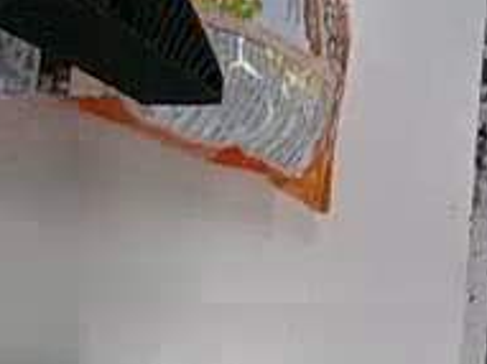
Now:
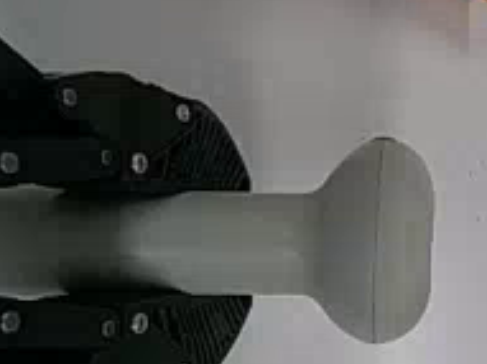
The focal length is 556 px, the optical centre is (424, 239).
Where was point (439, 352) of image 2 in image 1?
out of view
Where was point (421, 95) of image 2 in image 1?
[222, 278]
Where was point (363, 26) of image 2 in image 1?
[163, 220]
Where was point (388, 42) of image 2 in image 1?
[190, 232]
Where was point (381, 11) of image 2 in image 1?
[183, 204]
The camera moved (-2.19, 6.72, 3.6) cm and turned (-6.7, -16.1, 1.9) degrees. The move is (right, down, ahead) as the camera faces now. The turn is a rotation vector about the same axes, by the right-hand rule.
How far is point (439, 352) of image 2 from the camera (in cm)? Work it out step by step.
Match in image 1: out of view, so can't triangulate
Depth ~ 33.8 cm
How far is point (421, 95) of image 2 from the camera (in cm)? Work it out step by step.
Match in image 1: (222, 278)
Lens distortion: small
With the camera's turn undone = (222, 278) rotated by (6.7, 16.1, -1.9) degrees = (387, 216)
Disparity in y = 216 - 95 = 121 px
Pixels from centre = 216 - 239 = -23 px
Depth = (focal length * move down - pixels from centre * move ahead) / disparity = (556 * 6.72 - (-23) * 3.6) / 121 = (3736.32 - (-82.8)) / 121 = 3819.12 / 121 = 31.6 cm
